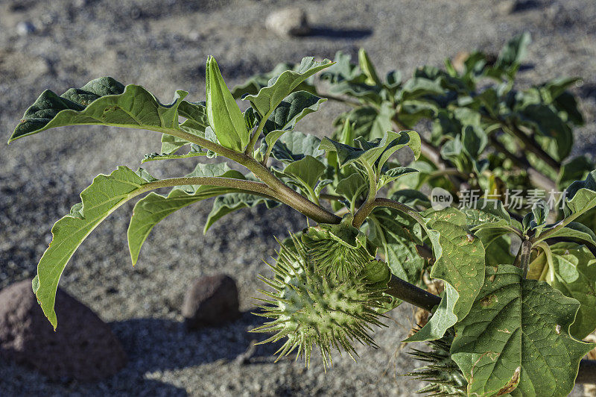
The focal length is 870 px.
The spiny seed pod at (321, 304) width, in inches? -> Around 1.9 in.
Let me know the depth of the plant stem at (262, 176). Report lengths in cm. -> Around 32.8 cm.
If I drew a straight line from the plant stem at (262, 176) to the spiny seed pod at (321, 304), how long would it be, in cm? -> Around 5.5 cm.
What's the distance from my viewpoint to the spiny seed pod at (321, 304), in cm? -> Around 33.7 cm.
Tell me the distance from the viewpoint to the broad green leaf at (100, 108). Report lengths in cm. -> Around 29.4 cm.
